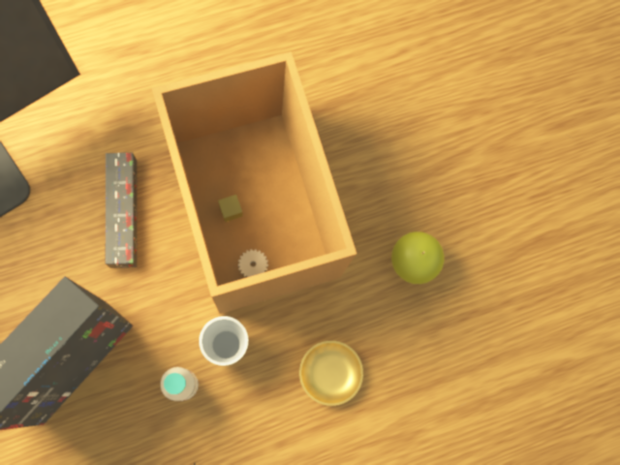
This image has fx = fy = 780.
**Question:** Would you say the box at [54, 353] is behind the gear at [251, 259], depth-wise, from the camera's view? Return a boolean.
**Answer:** false

**Question:** How much is the distance from the cup at [223, 340] to the bowl at [331, 373] (centimeters)? Just the number.
**Answer:** 18

**Question:** what depth is the cup at [223, 340] at
(Unit: centimeters) Just the number.
**Answer:** 122

**Question:** Say the depth of the surface at [335, 357]. (Unit: centimeters) Just the number.
**Answer:** 123

**Question:** Are the camera and the bowl at [331, 373] separated by more than 60 cm? Return a boolean.
**Answer:** true

